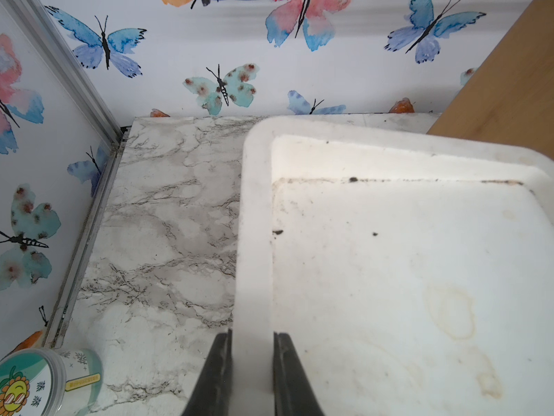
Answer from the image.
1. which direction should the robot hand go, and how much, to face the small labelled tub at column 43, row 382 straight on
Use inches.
left 8.3, down 6.6
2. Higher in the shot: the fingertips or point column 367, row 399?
the fingertips
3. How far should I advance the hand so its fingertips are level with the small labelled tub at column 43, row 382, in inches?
3.0
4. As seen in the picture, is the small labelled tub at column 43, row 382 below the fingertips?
yes
